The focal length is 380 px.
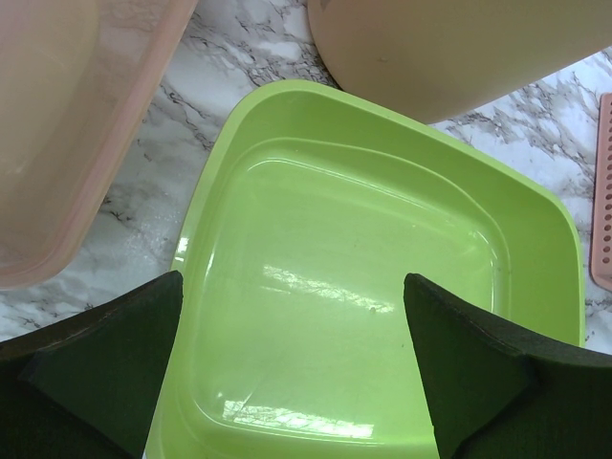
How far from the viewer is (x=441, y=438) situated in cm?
10.9

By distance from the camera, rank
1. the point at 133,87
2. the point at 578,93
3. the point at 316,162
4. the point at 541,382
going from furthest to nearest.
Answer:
1. the point at 578,93
2. the point at 316,162
3. the point at 133,87
4. the point at 541,382

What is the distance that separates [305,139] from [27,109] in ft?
0.635

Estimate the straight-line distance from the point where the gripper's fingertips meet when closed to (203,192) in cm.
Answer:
9.2

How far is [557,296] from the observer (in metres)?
0.358

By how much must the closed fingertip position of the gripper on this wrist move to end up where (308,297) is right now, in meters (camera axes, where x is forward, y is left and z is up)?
(0.168, -0.006, -0.035)

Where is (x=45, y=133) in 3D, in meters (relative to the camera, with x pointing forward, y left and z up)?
(0.249, 0.177, 0.067)

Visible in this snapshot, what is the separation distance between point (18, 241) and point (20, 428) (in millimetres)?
217

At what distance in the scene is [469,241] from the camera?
400 millimetres

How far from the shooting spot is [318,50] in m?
0.339

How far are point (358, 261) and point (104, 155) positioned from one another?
0.229 m

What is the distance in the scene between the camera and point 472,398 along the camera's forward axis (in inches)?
3.46

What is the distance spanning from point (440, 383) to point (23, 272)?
6.21 inches

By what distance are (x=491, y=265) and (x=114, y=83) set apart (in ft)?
1.300

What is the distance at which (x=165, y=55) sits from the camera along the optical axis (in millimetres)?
182

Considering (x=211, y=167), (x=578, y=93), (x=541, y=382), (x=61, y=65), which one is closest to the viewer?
(x=541, y=382)

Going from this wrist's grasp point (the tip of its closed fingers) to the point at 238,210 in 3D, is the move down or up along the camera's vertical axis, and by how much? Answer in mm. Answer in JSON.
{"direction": "up", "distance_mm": 37}

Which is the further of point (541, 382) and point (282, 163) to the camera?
point (282, 163)

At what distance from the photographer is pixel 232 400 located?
0.924 ft

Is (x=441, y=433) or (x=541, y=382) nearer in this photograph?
(x=541, y=382)

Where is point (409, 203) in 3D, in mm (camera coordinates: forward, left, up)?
(373, -100, 31)

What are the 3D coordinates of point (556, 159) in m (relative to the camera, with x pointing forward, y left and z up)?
(0.485, -0.323, 0.098)

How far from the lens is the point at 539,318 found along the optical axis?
14.50 inches

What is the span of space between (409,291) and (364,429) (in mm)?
236

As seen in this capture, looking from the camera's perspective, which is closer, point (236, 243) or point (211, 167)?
point (211, 167)

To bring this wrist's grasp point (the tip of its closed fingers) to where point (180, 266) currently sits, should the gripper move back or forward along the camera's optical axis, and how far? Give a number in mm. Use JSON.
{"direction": "forward", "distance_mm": 51}

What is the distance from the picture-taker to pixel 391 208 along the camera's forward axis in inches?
14.31
